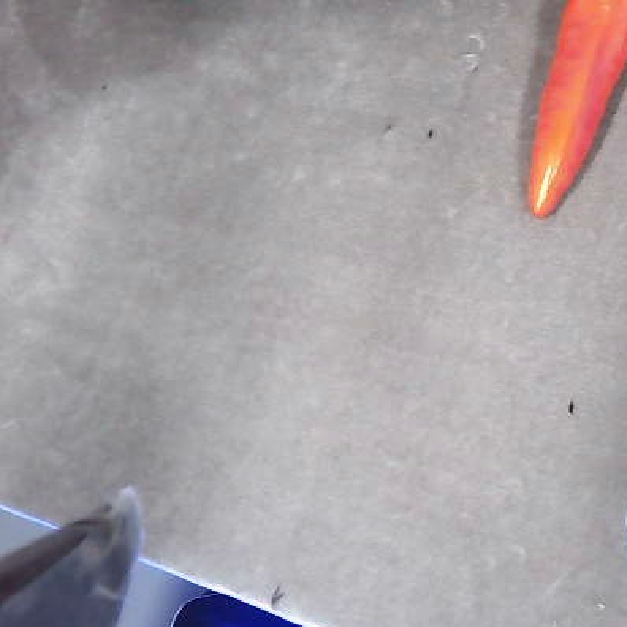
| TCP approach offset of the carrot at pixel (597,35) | 25.5 cm |
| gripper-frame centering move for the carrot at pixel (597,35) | 9.7 cm right / 10.0 cm up |
